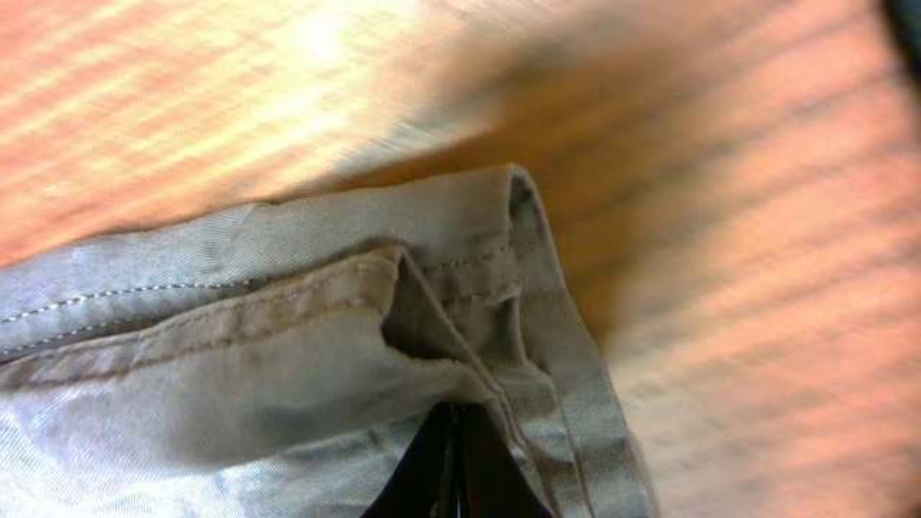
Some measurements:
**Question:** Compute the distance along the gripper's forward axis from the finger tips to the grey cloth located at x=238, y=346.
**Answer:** 0.2 in

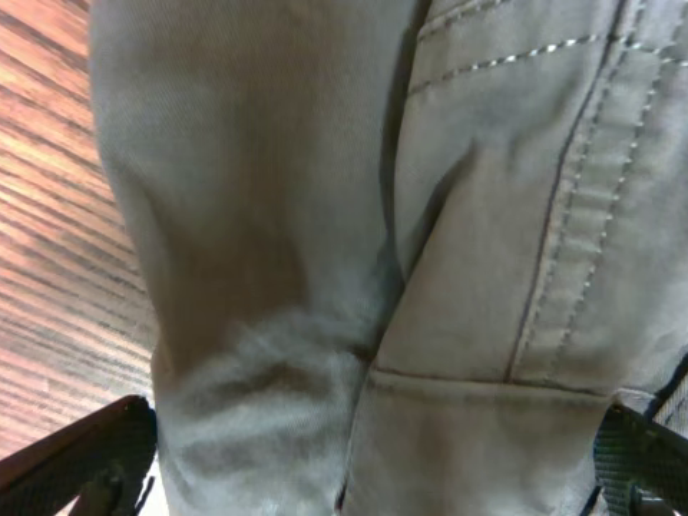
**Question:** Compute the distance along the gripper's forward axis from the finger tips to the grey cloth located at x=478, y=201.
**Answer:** 0.3 in

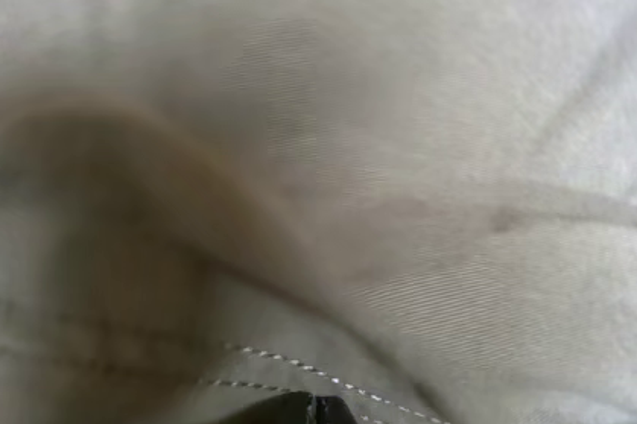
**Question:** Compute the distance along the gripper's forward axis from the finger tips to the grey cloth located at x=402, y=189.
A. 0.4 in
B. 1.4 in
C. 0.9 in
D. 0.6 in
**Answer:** B

